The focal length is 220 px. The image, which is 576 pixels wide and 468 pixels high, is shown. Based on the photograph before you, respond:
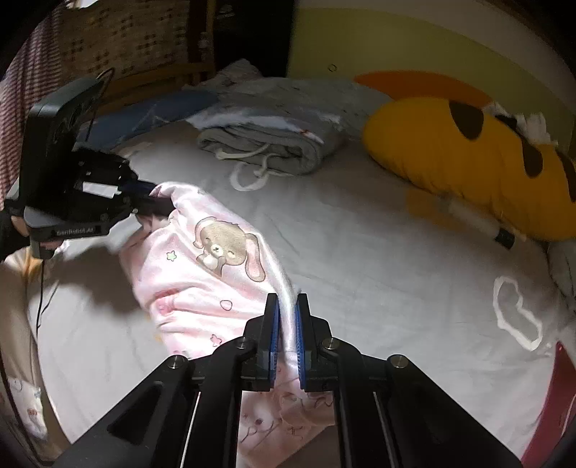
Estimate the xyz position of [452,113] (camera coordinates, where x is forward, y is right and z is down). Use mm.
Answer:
(277, 311, -245)

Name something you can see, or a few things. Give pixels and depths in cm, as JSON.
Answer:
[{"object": "pants", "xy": [202, 273], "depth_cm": 13.9}]

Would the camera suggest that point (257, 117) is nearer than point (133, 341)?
No

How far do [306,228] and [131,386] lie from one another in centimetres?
26.3

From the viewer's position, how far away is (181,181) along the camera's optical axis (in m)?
0.351

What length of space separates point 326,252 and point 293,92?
0.677m

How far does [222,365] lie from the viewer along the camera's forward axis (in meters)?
0.064

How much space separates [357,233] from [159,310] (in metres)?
0.239

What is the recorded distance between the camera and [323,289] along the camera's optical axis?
212 mm

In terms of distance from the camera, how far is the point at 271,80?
0.748m

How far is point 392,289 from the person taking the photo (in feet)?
0.697

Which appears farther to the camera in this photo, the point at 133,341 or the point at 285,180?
the point at 285,180

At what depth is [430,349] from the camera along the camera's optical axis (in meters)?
0.158

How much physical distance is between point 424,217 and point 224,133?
0.420 m

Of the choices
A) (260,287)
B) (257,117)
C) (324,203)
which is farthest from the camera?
(257,117)

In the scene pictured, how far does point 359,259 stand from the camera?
0.797 ft

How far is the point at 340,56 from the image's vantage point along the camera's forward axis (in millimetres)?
712

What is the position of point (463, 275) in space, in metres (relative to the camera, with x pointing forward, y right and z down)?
(0.222, 0.231, 0.044)
